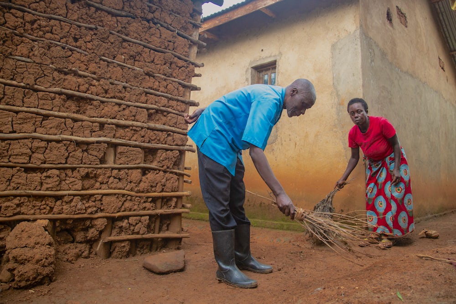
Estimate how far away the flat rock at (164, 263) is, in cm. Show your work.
Endpoints: (142, 266), (185, 259)
Actual size ≈ 39.0 cm
Apparent size = √((185 − 142)² + (266 − 259)²) = 44 px
Focal length ≈ 310 px
Depth = focal length × actual size / apparent size = 310 × 39.0 / 44 = 274.8 cm
